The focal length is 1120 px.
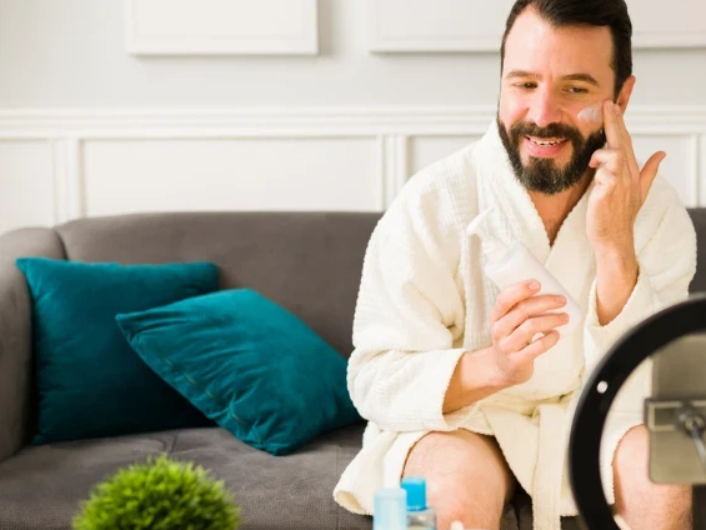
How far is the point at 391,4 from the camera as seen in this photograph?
2.67m

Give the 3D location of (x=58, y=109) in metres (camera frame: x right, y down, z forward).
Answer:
(-0.70, -0.37, 2.72)

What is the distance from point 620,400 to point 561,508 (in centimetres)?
83

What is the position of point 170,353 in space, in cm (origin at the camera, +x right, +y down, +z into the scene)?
(-34, 16, 209)

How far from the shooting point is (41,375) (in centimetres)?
215

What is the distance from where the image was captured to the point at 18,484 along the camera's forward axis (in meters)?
1.83

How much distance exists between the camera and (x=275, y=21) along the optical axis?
2.68 meters

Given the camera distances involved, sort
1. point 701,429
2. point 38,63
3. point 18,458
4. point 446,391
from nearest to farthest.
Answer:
point 701,429, point 446,391, point 18,458, point 38,63

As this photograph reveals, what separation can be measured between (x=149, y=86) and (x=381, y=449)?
1.33 metres

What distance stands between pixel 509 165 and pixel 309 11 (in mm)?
1004

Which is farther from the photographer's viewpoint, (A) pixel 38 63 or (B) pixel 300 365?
(A) pixel 38 63

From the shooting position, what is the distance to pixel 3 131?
107 inches

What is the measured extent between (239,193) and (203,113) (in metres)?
0.21

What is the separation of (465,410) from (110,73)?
142cm

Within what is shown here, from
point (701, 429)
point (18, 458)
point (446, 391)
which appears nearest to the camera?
point (701, 429)

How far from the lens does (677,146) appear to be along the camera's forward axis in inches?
106

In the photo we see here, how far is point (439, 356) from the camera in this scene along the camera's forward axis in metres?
1.71

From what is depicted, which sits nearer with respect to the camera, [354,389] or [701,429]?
[701,429]

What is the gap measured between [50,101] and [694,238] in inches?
62.5

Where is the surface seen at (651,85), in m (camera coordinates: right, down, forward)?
(0.72, -0.43, 2.69)

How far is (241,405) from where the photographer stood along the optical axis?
203 centimetres

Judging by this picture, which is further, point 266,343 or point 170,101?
point 170,101

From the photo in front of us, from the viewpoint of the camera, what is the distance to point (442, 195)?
186 centimetres
